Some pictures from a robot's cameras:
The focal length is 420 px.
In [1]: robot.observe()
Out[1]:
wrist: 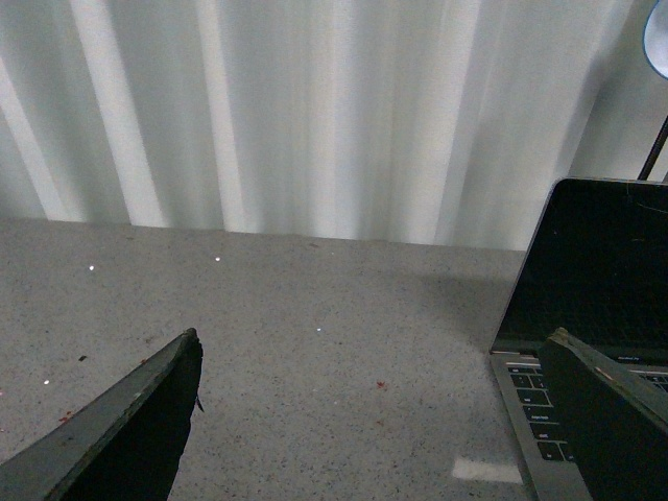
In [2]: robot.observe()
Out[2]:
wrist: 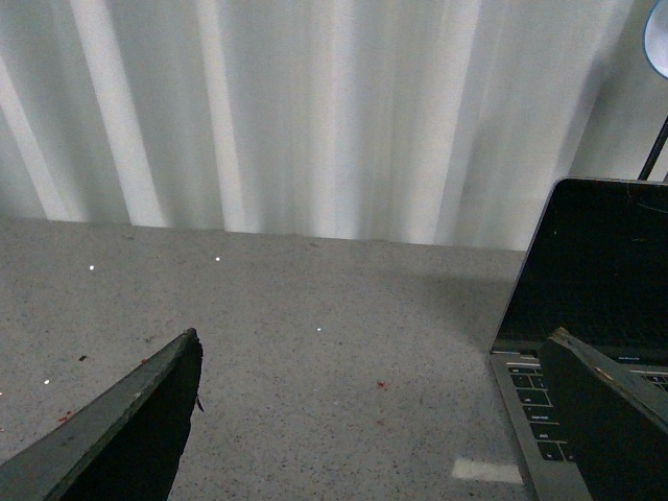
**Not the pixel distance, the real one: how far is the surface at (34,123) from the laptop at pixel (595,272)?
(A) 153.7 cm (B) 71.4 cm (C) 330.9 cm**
B

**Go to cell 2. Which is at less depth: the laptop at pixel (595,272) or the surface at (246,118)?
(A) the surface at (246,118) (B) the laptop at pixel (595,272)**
B

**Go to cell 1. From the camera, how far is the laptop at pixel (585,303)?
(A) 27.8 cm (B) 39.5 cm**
B

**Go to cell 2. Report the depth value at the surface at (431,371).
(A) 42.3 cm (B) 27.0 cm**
A

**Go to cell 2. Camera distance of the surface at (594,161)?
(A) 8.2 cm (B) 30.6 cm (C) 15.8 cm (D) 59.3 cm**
D

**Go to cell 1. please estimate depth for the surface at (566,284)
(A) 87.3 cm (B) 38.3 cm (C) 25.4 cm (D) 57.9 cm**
B

